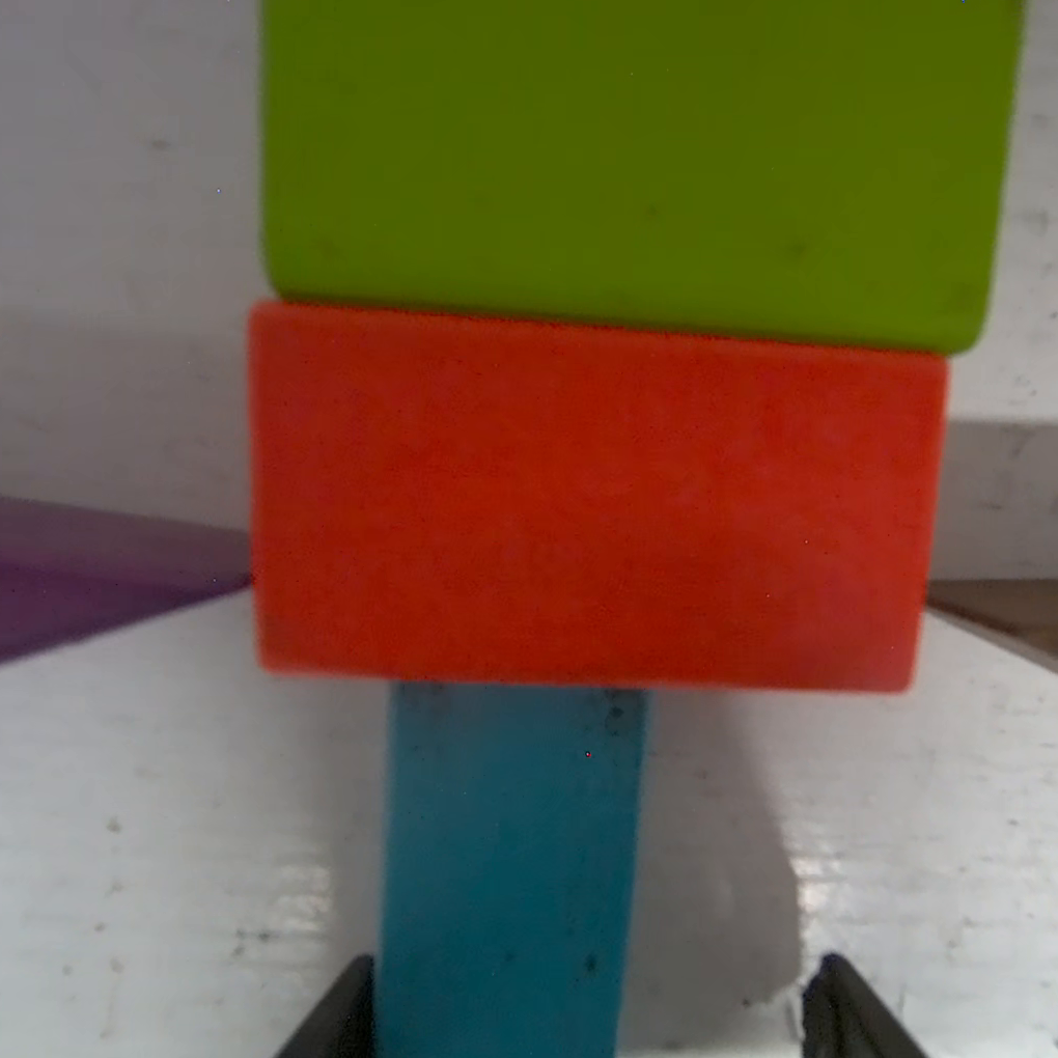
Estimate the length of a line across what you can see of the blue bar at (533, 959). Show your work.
Physical span ≈ 2.8 cm
Edge pixels: (378, 951), (625, 965)
Apparent span = √((625 - 378)² + (965 - 951)²) = 247 px
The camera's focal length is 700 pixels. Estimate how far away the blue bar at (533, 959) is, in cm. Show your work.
Depth = focal length · physical span / apparent span = 700 · 2.8 / 247 = 7.9 cm
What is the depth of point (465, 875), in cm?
7.9
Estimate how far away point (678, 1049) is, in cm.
10.2
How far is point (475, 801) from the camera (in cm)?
7.8
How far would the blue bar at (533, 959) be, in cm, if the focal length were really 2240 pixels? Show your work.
Depth = focal length · physical span / apparent span = 2240 · 2.8 / 247 = 25.4 cm
